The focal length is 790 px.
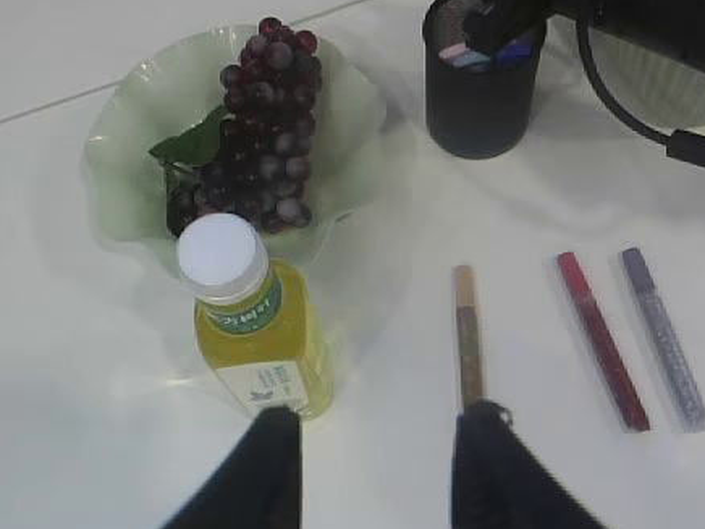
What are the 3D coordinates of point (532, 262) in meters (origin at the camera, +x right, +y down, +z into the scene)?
(0.129, -0.001, 0.568)

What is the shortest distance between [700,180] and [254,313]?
1.216ft

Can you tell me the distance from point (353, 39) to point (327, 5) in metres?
0.046

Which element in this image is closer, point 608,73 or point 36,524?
point 36,524

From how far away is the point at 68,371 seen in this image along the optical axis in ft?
1.853

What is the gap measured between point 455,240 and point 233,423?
8.02 inches

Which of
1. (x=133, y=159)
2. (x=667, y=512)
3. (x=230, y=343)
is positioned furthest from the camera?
(x=133, y=159)

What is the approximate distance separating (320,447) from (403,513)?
2.67 inches

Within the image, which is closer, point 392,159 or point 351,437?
point 351,437

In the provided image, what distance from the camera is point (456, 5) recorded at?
55.1cm

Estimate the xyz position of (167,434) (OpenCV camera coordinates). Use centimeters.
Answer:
(-12.4, 11.4, 53.8)

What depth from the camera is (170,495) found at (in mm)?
520

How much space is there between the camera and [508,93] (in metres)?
0.540

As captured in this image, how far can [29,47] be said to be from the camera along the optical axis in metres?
0.703

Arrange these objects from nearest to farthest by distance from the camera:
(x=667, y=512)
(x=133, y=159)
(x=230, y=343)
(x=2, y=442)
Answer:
(x=230, y=343) < (x=667, y=512) < (x=2, y=442) < (x=133, y=159)

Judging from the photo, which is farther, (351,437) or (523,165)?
(523,165)

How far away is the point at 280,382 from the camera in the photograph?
45.0 cm

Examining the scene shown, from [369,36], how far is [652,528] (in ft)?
1.422

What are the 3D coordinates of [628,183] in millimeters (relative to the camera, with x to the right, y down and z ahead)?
(205, -60, 589)

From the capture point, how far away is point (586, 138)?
2.000 feet

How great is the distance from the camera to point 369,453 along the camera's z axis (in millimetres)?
520

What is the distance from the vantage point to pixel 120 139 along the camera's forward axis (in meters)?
0.596

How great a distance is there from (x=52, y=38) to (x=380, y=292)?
38.5cm
